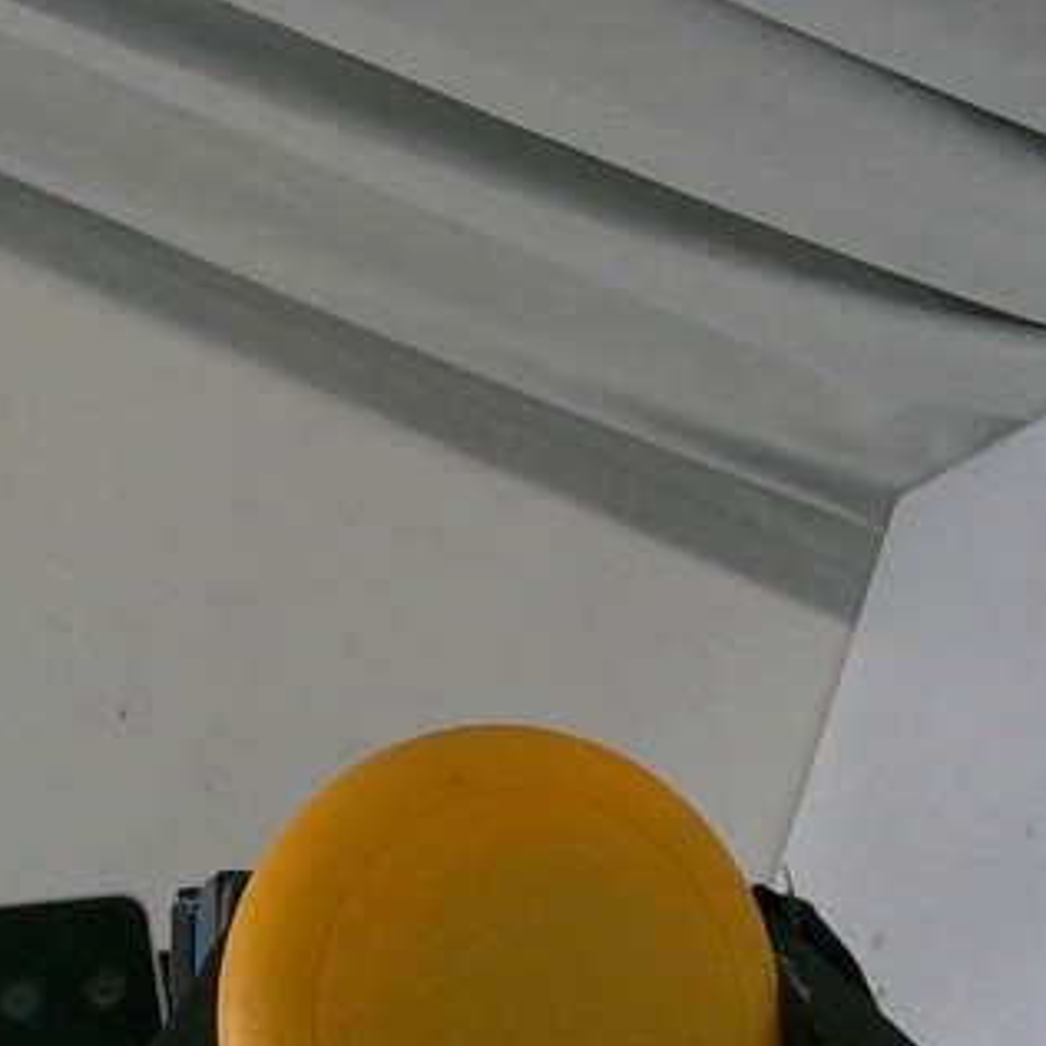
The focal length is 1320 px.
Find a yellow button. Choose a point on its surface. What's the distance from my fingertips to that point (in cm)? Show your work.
Where the fingertips would meet: at (442, 944), depth ~ 10.0 cm
Yellow button: at (504, 994), depth ~ 8.2 cm
Forward = object depth - fingertip depth = 8.2 - 10.0 = -1.8 cm
Right of the fingertips ~ 0.2 cm
Down from the fingertips ~ -0.1 cm
Straight-line distance = sqrt(forward**2 + right**2 + down**2) = sqrt((-1.8)**2 + 0.2**2 + (-0.1)**2) = 1.8 cm
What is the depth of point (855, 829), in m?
0.758
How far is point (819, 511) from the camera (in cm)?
87.1
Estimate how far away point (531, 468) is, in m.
0.861
